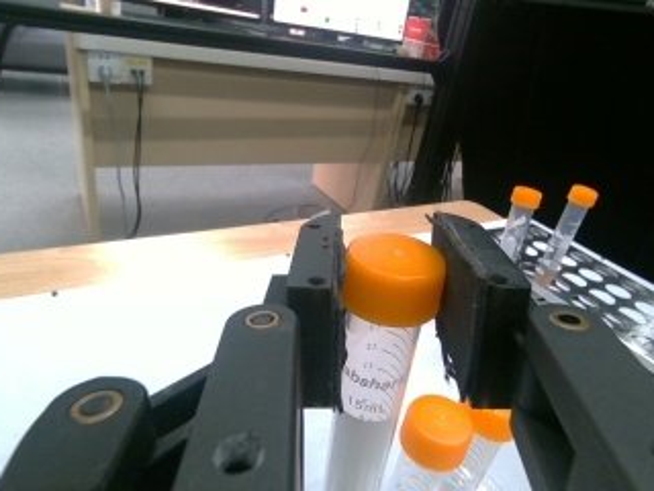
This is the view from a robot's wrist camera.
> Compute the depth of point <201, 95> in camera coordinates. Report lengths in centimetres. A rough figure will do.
I'd say 145 centimetres.
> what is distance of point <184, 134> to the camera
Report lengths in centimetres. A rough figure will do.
That's 149 centimetres.
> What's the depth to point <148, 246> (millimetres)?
That's 454 millimetres.
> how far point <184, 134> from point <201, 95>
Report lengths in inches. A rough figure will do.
Best guess: 5 inches.
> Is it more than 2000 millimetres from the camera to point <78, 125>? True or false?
False.
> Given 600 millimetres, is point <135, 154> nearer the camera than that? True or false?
False.
